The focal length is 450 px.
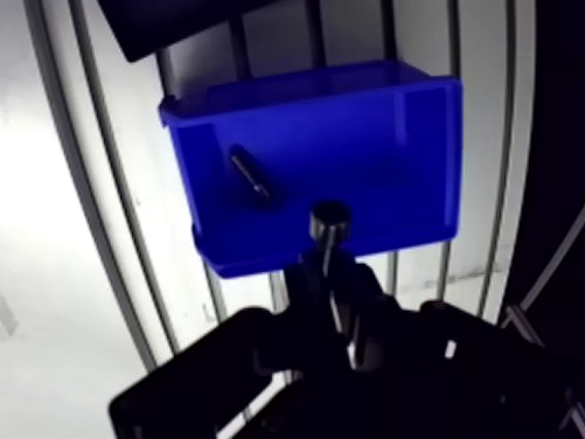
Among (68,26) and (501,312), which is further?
(501,312)

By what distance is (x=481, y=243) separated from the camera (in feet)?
1.23

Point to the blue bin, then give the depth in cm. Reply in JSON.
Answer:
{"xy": [385, 140], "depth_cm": 31.4}

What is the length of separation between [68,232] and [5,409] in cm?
27.8

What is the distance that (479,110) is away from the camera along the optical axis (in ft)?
1.03

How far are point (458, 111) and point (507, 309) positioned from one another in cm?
185.7

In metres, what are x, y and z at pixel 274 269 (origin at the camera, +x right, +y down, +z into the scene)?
(-0.010, 0.030, 0.269)

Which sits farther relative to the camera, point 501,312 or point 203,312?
point 501,312

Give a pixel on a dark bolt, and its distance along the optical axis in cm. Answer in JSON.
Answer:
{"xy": [328, 222], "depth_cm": 16.1}

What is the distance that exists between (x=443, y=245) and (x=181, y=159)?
0.773 feet

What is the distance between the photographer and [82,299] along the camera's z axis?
33.6 centimetres

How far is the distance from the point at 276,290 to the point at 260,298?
1.4cm

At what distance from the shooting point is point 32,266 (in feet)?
1.03

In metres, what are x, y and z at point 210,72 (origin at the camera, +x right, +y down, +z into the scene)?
(-0.052, -0.095, 0.276)

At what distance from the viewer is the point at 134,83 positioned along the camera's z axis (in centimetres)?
27.2

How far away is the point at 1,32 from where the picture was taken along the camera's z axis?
0.741 ft

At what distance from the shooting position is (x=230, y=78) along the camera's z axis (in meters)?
0.28

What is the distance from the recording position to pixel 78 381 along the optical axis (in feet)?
1.26

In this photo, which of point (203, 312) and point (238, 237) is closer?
point (238, 237)
